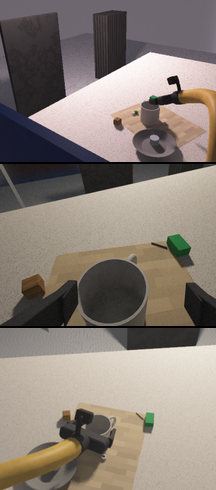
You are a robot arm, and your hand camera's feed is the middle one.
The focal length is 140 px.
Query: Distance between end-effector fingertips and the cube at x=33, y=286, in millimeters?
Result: 205 mm
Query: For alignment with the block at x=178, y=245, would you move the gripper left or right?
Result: right
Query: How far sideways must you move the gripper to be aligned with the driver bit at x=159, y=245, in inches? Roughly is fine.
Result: right: 3 in
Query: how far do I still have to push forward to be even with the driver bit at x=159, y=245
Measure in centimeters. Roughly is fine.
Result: 22 cm
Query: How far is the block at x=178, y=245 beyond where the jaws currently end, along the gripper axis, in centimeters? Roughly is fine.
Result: 20 cm
